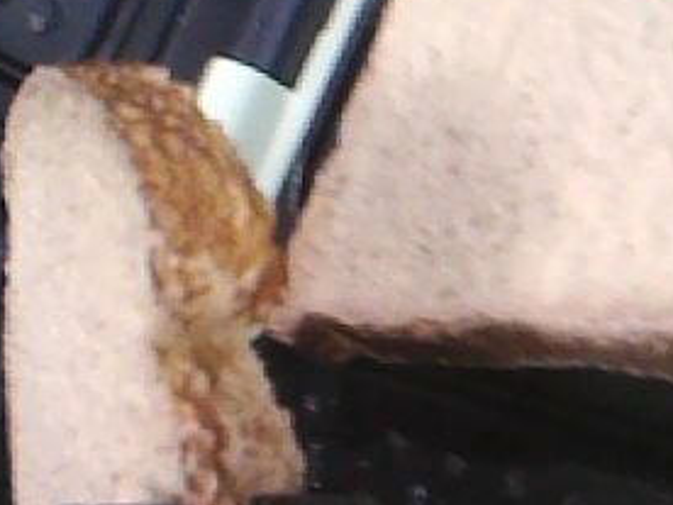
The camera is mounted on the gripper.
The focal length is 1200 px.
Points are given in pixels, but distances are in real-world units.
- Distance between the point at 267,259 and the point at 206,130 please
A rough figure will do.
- 0.02 metres
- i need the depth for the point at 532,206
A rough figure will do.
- 0.19 metres
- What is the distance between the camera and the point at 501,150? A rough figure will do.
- 0.20 metres
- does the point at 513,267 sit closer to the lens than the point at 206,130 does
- no
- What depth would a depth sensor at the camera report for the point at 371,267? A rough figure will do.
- 0.20 metres
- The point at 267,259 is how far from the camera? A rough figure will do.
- 0.13 metres
